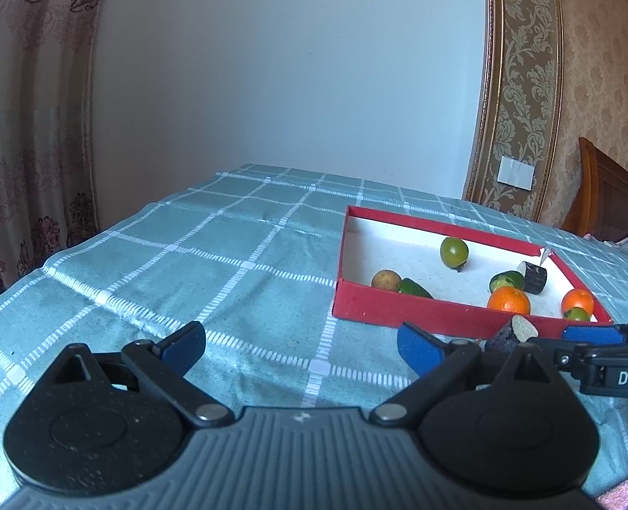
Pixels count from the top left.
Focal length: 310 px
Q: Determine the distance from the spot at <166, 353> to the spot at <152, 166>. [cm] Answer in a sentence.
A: The segment joining the spot at <166, 353> and the spot at <152, 166> has a length of 92.4 centimetres.
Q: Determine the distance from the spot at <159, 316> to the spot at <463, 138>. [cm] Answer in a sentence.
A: The segment joining the spot at <159, 316> and the spot at <463, 138> has a length of 97.4 centimetres.
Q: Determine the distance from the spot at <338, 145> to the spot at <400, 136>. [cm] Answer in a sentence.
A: The segment joining the spot at <338, 145> and the spot at <400, 136> has a length of 19.3 centimetres.
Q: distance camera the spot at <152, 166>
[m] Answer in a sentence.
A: The spot at <152, 166> has a depth from the camera of 0.837 metres.
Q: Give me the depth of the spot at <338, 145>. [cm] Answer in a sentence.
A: Seen from the camera, the spot at <338, 145> lies at a depth of 86.2 centimetres.
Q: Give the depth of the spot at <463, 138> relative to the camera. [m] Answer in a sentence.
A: From the lens, the spot at <463, 138> is about 0.848 metres away.
